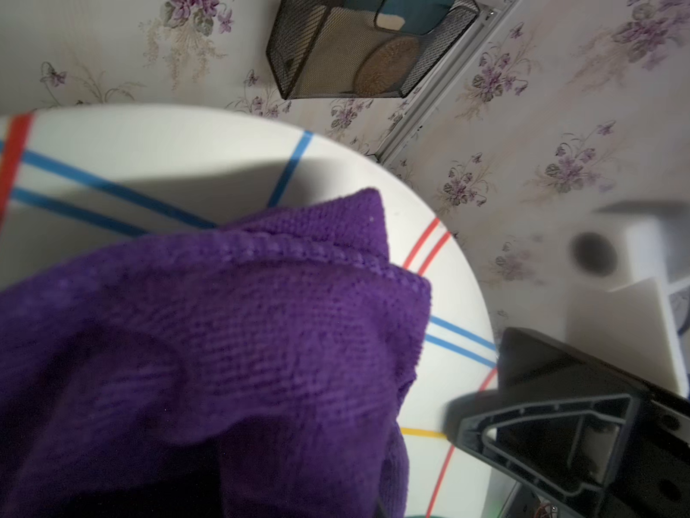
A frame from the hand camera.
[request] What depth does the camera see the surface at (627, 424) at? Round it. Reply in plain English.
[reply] Seen from the camera, the surface at (627, 424) lies at a depth of 6 inches.
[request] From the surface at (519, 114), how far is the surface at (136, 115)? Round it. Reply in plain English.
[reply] The distance from the surface at (519, 114) to the surface at (136, 115) is 29 inches.
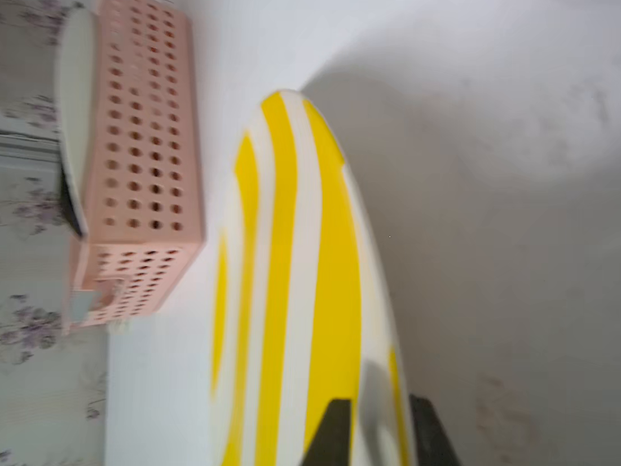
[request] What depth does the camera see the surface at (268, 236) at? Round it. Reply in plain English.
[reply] Seen from the camera, the surface at (268, 236) lies at a depth of 8 inches.
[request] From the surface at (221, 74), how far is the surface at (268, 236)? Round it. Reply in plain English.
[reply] The distance from the surface at (221, 74) to the surface at (268, 236) is 8 inches.
